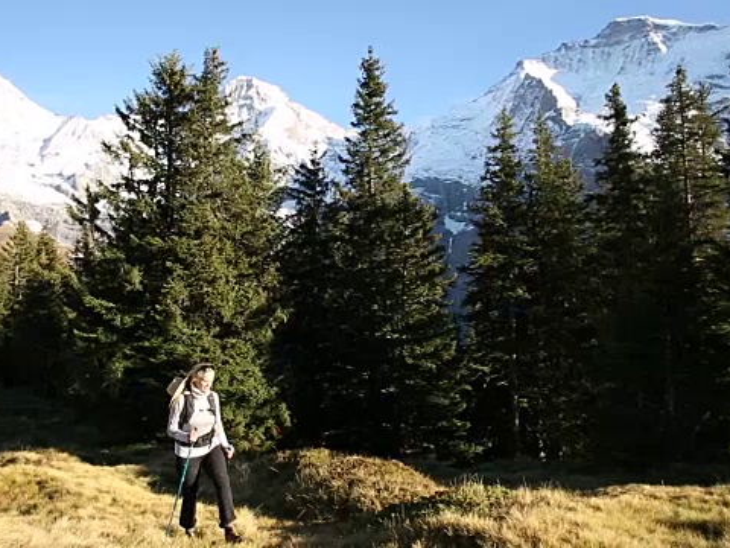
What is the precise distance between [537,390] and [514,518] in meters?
18.6

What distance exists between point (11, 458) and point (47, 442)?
1181cm

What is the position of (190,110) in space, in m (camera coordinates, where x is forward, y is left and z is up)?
(25.64, 6.43, 6.03)

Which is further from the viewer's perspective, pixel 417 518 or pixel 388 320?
pixel 388 320

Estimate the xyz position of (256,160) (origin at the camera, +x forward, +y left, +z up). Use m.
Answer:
(32.62, 5.10, 5.31)

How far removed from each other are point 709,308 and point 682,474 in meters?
8.52

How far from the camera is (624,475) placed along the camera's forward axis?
1655 cm

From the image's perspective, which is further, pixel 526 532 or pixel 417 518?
pixel 417 518

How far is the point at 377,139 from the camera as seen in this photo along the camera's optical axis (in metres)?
30.4

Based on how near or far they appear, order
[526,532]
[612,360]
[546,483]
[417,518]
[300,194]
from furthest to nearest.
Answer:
[300,194]
[612,360]
[546,483]
[417,518]
[526,532]

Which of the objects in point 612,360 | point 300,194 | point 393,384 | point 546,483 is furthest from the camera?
point 300,194

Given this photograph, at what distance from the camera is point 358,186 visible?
30.2 m

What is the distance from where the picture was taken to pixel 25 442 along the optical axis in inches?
1180

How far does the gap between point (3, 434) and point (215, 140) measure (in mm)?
20674

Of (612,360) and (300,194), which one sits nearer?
(612,360)

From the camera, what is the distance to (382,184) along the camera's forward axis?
3001 cm

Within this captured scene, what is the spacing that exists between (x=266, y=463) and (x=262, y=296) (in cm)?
766

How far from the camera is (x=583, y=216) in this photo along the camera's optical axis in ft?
93.8

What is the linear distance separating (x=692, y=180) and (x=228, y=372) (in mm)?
19873

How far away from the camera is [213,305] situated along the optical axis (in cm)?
2336

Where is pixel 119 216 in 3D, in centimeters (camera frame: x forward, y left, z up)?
(2499, 885, 206)

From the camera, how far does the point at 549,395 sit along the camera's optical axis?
1071 inches

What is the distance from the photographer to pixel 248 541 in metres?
10.8
